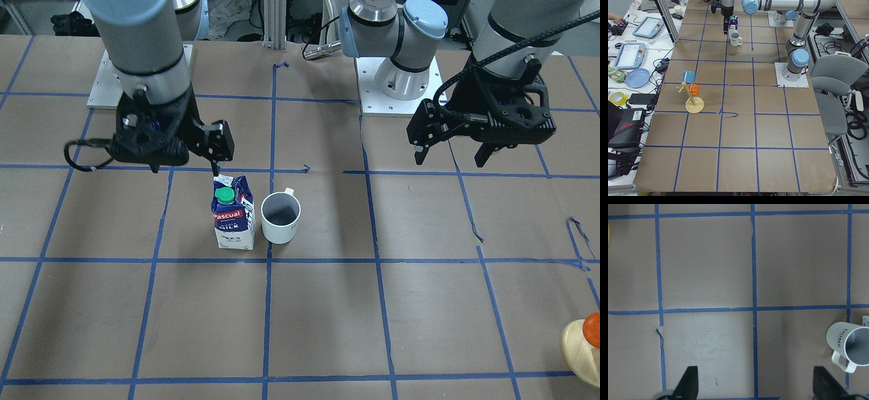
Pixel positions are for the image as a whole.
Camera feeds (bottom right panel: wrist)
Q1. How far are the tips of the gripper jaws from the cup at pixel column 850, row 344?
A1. 42.3 centimeters

